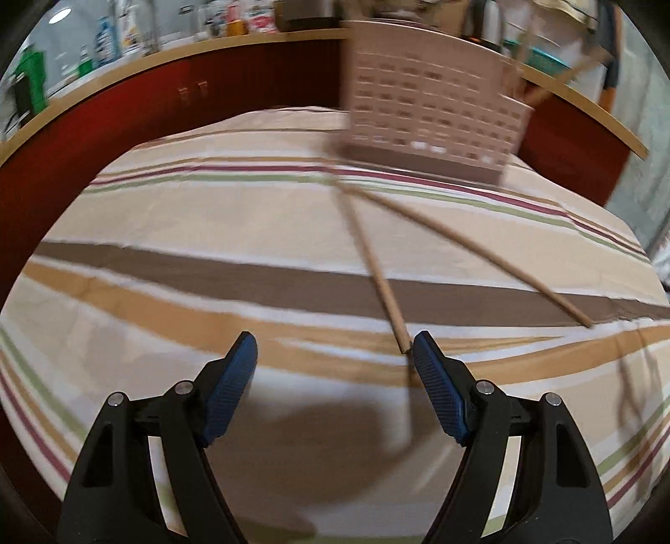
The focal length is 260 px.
Operator: From where this photo was taken, how far away is pixel (352, 471)?
A. 4.0 centimetres
B. 8.5 centimetres
Robot: B
Operator: Which is the closer of the two, pixel (488, 393) or pixel (357, 232)?
A. pixel (488, 393)
B. pixel (357, 232)
Robot: A
Operator: Which lies at the greater depth: pixel (284, 64) or pixel (526, 111)?
A. pixel (526, 111)
B. pixel (284, 64)
Robot: B
Operator: From where this photo was taken, how far away is pixel (421, 265)?
A. 27.2 centimetres
B. 15.9 centimetres
Robot: B
Operator: If I'm looking through this camera, how far away is pixel (516, 124)?
A. 8.3 centimetres
B. 17.5 centimetres
C. 36.6 centimetres
D. 4.0 centimetres
Robot: B
Operator: Could you tell me how far apart pixel (421, 265) and pixel (488, 393) really are?
A. 10.3 centimetres
B. 19.9 centimetres
Robot: A
Operator: Please determine how far apart pixel (516, 124) and pixel (357, 232) are.
A. 13.1 centimetres
B. 8.6 centimetres
C. 19.8 centimetres
Robot: C
